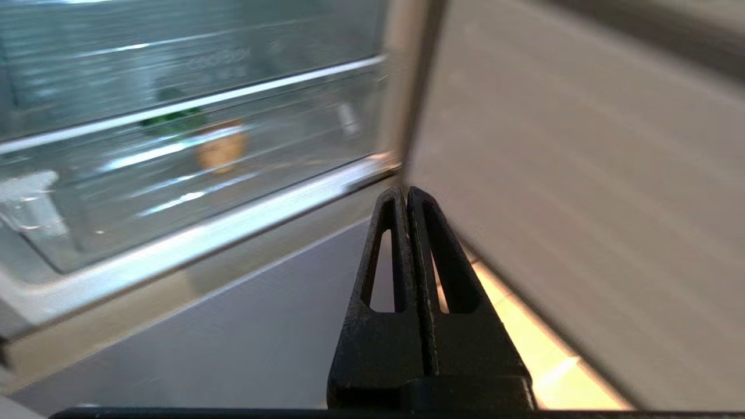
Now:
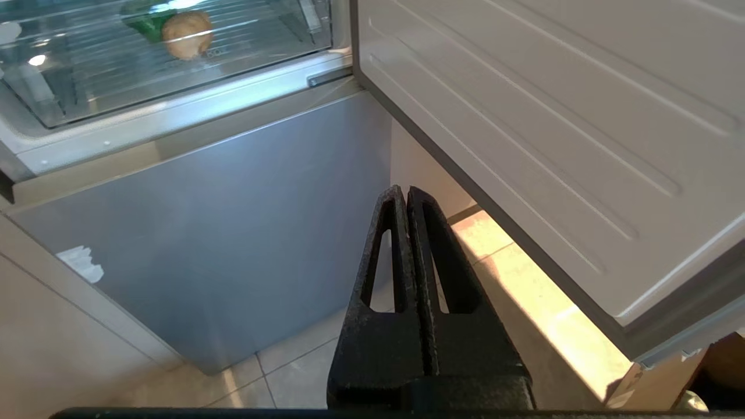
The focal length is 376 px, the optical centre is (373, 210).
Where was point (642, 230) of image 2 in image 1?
out of view
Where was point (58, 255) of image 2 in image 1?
out of view
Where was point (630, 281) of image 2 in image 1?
out of view
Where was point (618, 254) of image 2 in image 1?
out of view
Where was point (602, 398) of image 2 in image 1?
out of view
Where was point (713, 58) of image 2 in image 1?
out of view
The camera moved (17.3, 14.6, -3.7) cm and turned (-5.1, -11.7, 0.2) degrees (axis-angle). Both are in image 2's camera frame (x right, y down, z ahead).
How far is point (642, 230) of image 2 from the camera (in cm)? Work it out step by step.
Same point in image 1: out of view, so can't triangulate
Depth ~ 28.1 cm
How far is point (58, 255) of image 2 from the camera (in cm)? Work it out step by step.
Same point in image 1: out of view, so can't triangulate
Depth ~ 57.1 cm
